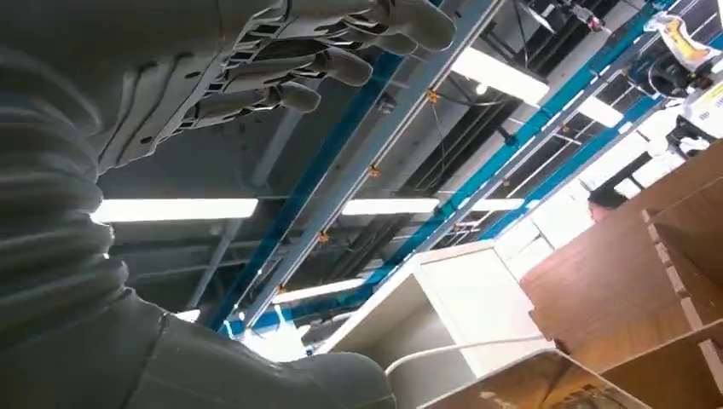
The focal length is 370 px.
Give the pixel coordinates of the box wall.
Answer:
(648, 255)

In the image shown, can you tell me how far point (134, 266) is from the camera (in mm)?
3260
